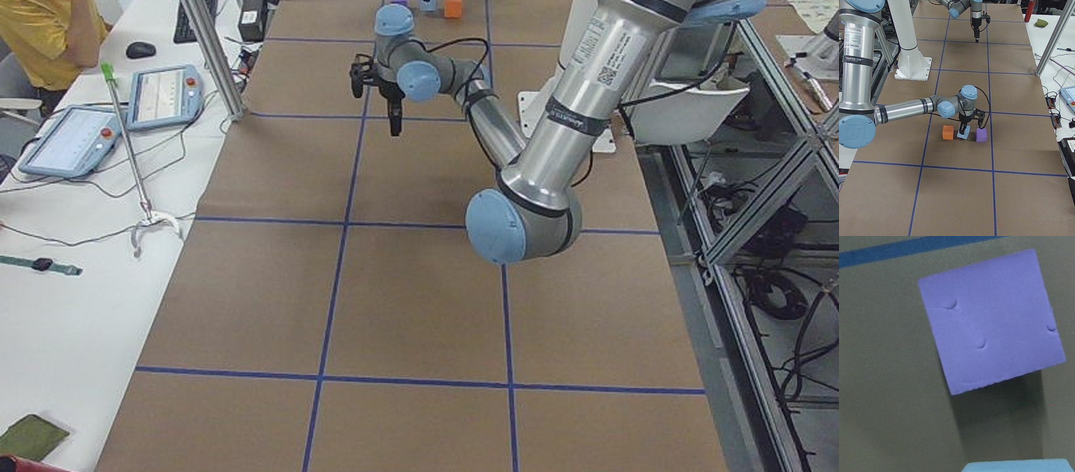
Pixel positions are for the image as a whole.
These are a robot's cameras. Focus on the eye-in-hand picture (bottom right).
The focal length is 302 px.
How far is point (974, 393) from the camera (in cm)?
21.0
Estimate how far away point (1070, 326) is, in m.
0.214
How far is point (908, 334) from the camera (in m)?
0.205
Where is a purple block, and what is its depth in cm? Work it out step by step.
Location: (992, 321)
Opposite edges: (975, 263), (1009, 379)
Size in pixels = √((1009 − 975)² + (379 − 263)²) = 121 px
Real size ≈ 5.9 cm
Depth = focal length × real size / size in pixels = 302 × 5.9 / 121 = 14.7 cm
